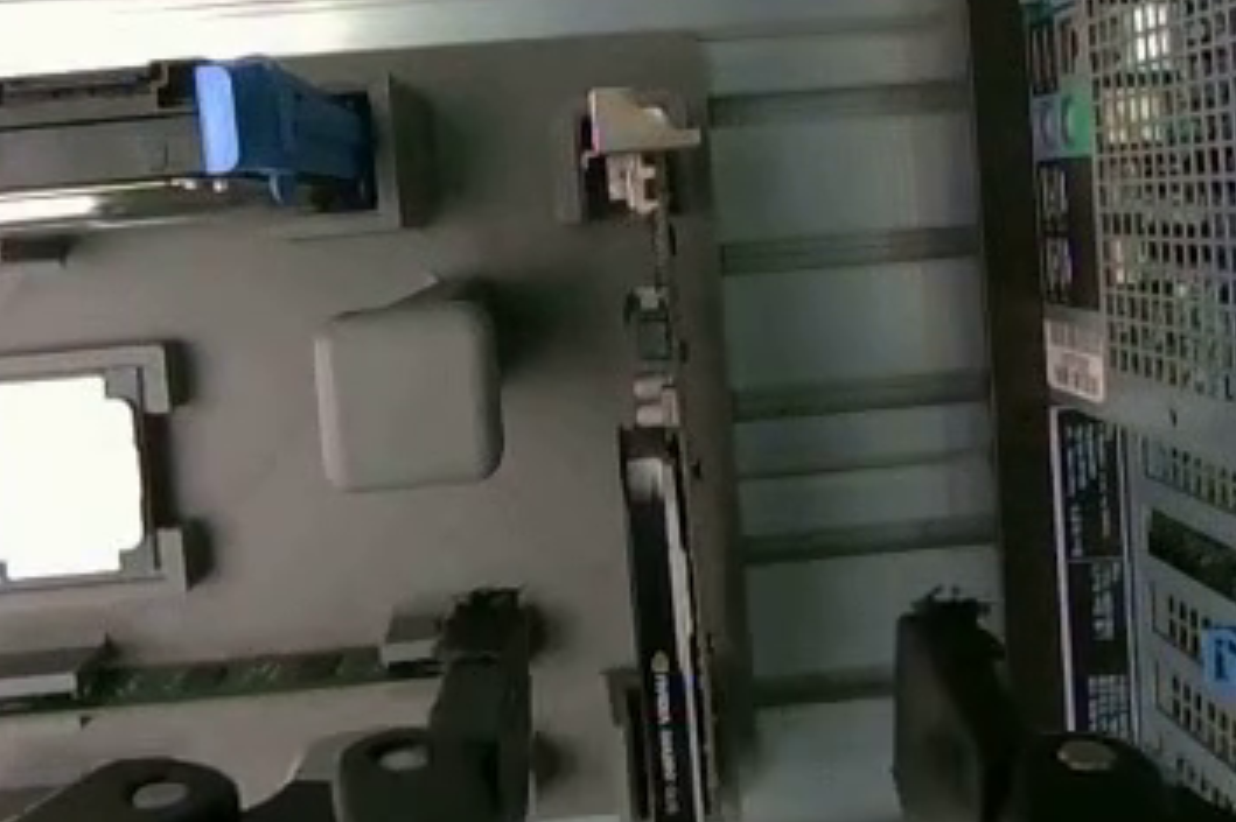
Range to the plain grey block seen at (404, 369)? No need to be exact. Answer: 22 cm
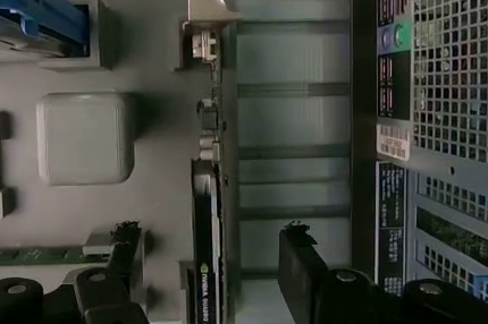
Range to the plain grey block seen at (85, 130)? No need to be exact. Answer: 14 cm
